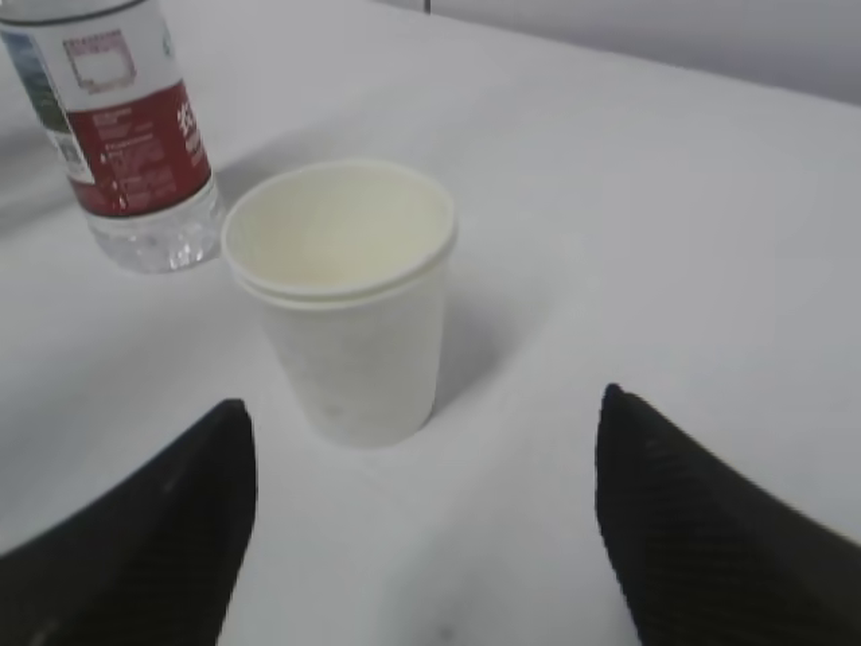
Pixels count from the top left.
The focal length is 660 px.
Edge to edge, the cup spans 0.068 m.
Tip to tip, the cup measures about 0.097 m.
